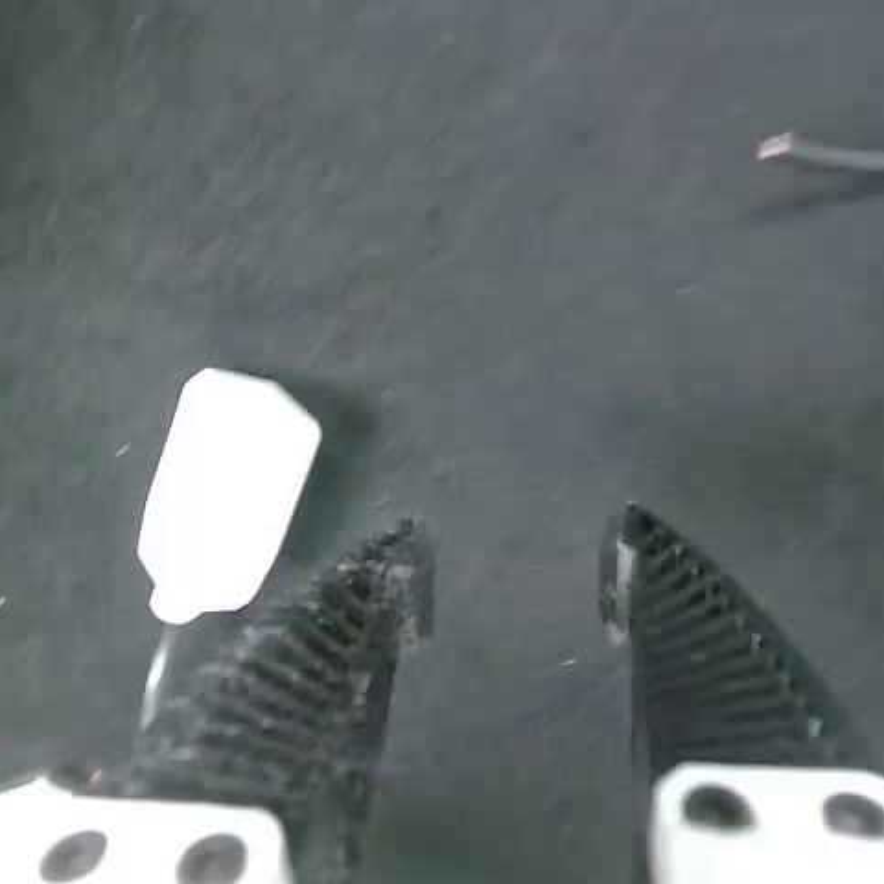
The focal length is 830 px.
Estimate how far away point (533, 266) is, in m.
0.198
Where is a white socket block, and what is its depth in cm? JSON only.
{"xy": [229, 487], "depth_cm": 20.3}
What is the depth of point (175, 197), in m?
0.187
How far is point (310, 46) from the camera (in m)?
0.180
